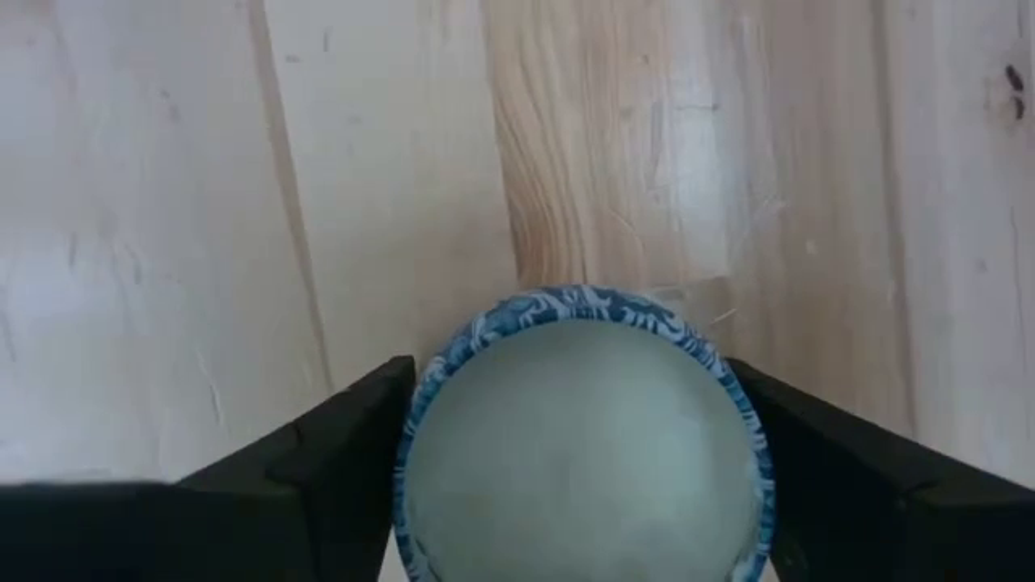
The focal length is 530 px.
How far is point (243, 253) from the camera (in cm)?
11.4
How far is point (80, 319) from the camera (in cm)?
11.8
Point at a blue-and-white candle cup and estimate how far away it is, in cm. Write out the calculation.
Pixel: (584, 468)
Endpoints: (405, 434), (762, 434)
Apparent span = 762 - 405 = 357 px
Real span: about 5.3 cm
Depth = focal length * real span / apparent span = 530 * 5.3 / 357 = 7.9 cm
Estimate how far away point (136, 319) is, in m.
0.12
